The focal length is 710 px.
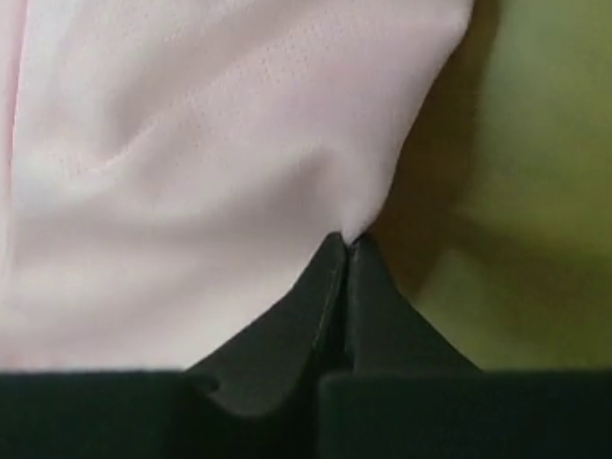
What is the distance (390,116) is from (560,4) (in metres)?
0.047

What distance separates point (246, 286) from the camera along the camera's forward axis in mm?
169

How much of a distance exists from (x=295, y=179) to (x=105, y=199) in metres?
0.043

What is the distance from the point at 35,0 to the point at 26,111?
0.97 inches

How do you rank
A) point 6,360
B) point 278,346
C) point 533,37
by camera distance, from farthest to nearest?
point 6,360 → point 533,37 → point 278,346

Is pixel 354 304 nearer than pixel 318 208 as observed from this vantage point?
Yes

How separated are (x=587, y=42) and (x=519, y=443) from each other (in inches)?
5.40

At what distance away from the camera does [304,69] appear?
14.8cm

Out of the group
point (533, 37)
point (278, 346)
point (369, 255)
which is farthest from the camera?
point (533, 37)

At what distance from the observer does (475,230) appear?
168mm

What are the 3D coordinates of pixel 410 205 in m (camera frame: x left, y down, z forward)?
(-0.026, -0.006, 0.174)

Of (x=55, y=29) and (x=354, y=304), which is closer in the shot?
(x=354, y=304)

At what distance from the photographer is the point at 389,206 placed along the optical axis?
17.7 cm

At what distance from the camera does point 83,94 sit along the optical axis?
0.157m

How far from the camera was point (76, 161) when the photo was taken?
162 mm

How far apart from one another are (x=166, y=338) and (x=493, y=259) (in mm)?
82

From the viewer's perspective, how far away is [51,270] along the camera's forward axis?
17.9 centimetres

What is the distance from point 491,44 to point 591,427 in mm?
139

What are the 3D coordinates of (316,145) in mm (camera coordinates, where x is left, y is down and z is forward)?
(-2, -18, 147)

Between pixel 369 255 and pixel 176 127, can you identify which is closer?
pixel 369 255

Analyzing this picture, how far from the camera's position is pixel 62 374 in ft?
0.121

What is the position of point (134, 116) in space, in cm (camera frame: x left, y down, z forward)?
(3.7, -2.5, 15.6)

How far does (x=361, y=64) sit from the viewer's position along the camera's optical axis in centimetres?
14.7
